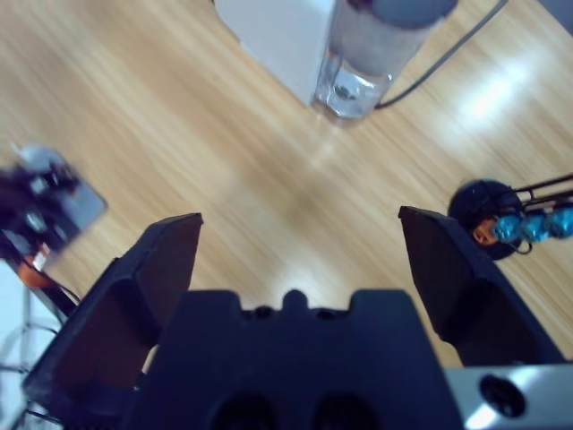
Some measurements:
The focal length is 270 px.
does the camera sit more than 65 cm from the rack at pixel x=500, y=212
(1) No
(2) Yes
1
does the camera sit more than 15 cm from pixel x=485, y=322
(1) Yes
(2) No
2
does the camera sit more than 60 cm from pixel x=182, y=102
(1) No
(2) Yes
1
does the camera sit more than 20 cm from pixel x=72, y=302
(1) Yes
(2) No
1
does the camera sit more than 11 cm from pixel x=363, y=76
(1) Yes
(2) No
1
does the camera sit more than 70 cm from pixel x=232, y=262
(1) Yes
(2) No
2
